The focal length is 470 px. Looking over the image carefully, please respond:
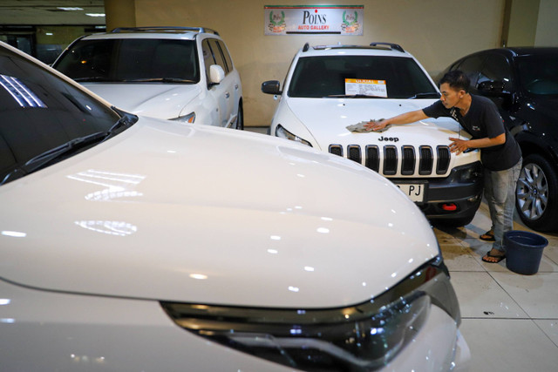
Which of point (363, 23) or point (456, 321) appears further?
point (363, 23)

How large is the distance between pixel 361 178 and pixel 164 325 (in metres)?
0.91

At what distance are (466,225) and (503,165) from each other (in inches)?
38.4

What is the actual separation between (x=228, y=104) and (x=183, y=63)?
36.4 inches

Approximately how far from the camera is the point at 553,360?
7.72 feet

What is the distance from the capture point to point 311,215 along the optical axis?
3.72ft

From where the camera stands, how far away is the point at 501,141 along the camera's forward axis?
127 inches

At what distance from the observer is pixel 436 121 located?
12.4ft

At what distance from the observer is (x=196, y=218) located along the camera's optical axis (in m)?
1.05

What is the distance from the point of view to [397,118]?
3578mm

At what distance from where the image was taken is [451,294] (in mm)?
1233

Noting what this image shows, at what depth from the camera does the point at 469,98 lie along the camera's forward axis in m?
3.34

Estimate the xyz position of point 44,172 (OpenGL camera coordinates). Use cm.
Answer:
(-59, 3, -119)

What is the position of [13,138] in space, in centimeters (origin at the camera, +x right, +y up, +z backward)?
(-75, 13, -132)

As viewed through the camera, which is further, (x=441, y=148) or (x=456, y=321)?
(x=441, y=148)

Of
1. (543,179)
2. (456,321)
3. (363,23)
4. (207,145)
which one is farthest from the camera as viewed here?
(363,23)

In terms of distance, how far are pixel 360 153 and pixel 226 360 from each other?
262cm

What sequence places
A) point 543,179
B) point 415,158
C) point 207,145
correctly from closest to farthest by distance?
1. point 207,145
2. point 415,158
3. point 543,179

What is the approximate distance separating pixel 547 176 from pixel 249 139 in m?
3.01

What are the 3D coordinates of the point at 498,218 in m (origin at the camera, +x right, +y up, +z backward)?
(1.64, -0.24, -3.51)

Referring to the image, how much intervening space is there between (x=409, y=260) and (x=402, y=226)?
0.15 metres

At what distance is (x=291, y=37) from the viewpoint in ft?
27.5

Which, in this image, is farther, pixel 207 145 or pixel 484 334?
pixel 484 334
